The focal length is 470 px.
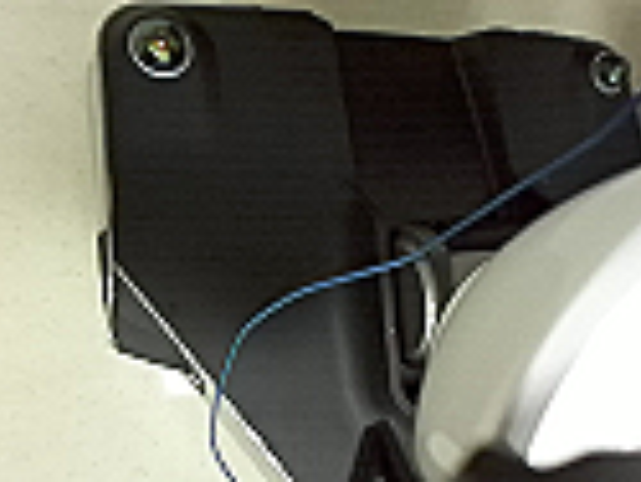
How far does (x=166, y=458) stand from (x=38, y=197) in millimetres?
415

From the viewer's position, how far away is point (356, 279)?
1.354 ft

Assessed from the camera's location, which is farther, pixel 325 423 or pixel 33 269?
pixel 33 269

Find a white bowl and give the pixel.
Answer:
[623, 320]

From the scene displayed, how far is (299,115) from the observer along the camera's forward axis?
1.486 feet

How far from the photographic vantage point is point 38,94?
26.16 inches

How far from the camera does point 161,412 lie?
0.68m

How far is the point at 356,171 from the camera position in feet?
1.61

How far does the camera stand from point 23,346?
646 mm

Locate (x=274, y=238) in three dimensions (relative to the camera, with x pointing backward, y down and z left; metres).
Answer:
(-0.420, -0.002, 0.041)

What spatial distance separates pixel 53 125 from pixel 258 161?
15.93 inches

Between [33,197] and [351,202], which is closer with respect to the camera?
[351,202]

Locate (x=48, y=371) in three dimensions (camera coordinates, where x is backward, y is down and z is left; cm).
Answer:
(-65.2, 18.1, 37.5)

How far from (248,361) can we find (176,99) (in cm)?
24.2

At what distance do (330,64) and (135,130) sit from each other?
200 mm

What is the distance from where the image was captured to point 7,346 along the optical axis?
2.105 ft

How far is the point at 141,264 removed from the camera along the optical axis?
1.293 ft
